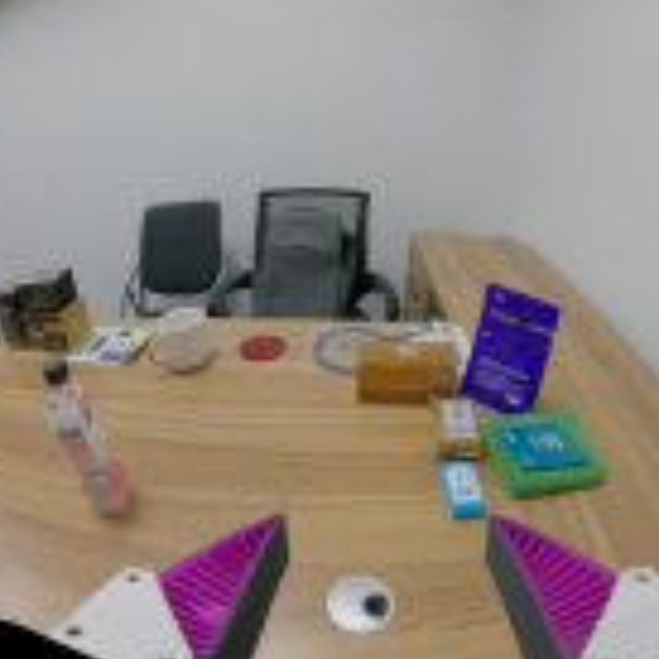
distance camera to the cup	69.3 cm
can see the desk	Y
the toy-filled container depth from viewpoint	not in this picture
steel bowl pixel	steel bowl not visible
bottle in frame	Y
